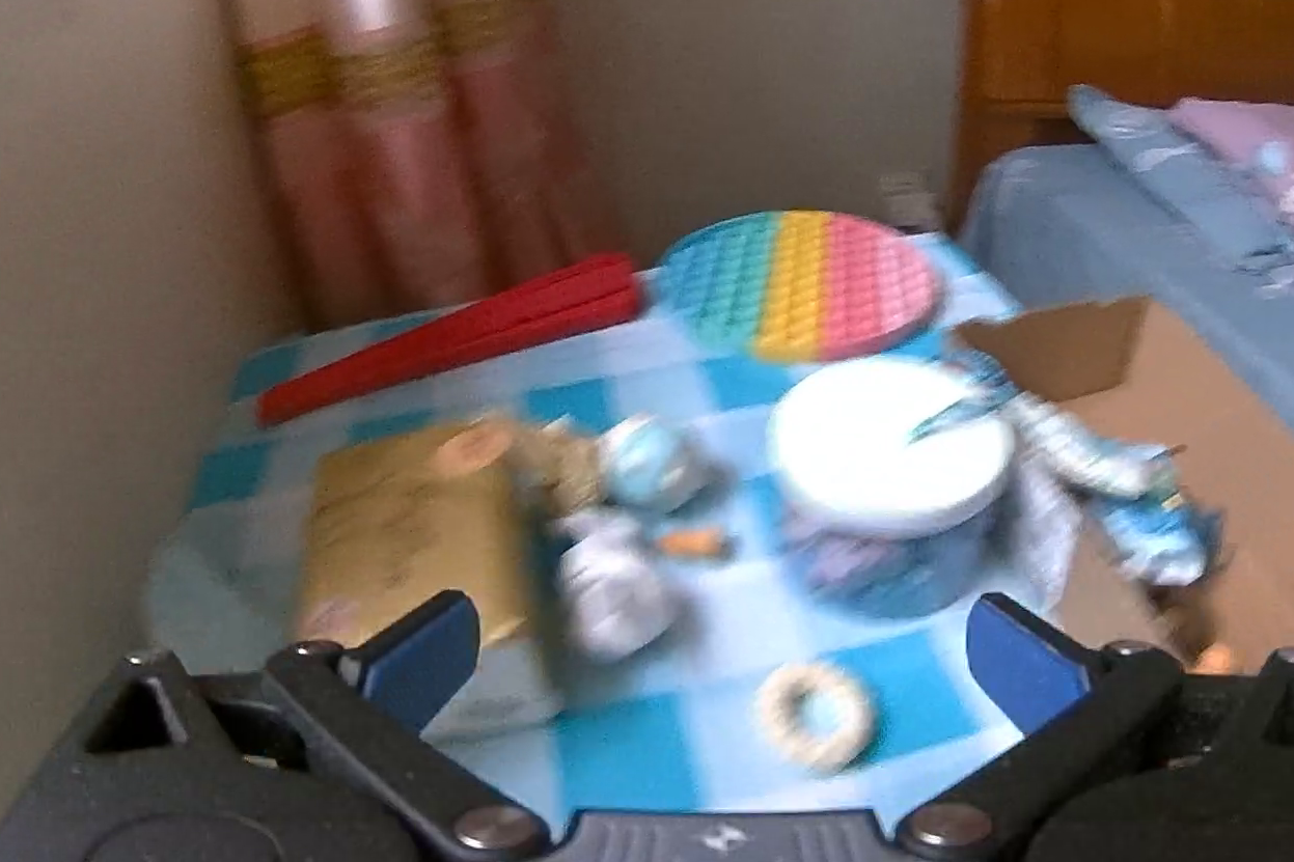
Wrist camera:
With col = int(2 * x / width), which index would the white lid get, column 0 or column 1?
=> column 1
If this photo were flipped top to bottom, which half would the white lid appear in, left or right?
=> right
